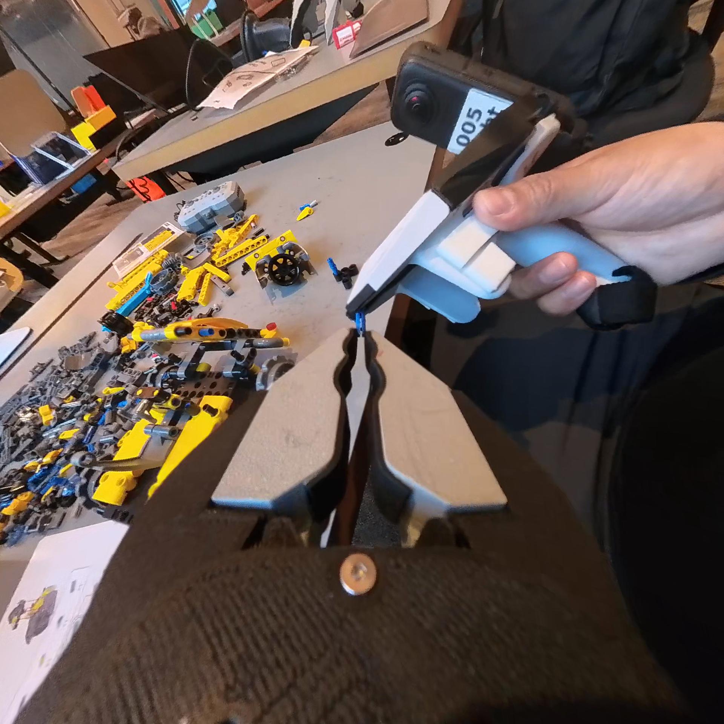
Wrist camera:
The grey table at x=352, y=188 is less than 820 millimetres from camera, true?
Yes
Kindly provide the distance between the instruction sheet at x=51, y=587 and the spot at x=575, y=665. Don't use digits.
Three hundred eleven millimetres
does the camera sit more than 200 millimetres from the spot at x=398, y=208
Yes
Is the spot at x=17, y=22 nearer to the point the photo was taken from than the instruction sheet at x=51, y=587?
No
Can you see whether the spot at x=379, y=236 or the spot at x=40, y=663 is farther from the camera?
The spot at x=379, y=236
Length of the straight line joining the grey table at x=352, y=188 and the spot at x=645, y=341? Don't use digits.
Three hundred forty-nine millimetres
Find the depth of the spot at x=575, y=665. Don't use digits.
Forty-one millimetres
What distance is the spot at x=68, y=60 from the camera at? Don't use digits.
Four thousand five hundred ninety-eight millimetres
